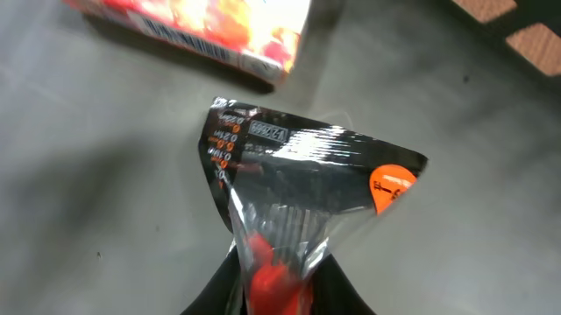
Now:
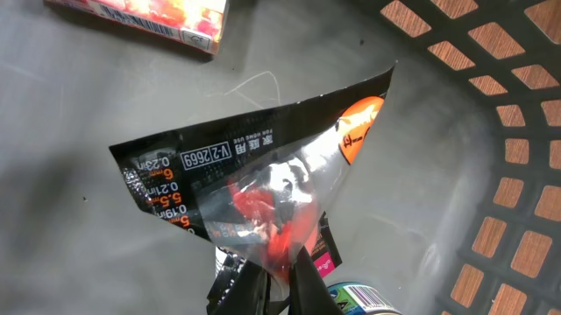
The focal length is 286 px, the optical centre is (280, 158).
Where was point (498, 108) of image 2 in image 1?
out of view
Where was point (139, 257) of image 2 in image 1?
out of view
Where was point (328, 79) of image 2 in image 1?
[418, 125]
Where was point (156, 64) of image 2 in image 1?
[204, 93]
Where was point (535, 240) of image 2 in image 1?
out of view
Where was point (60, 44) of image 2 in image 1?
[95, 63]
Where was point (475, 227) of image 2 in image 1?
out of view
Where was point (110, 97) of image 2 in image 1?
[144, 131]
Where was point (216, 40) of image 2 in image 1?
[287, 69]
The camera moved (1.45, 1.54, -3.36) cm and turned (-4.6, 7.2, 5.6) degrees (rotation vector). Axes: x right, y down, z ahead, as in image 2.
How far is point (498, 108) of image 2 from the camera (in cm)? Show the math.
In image 1: out of view, so can't triangulate
Estimated depth ≈ 17.8 cm
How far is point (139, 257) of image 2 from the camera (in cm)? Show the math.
In image 1: out of view, so can't triangulate
Estimated depth ≈ 14.1 cm
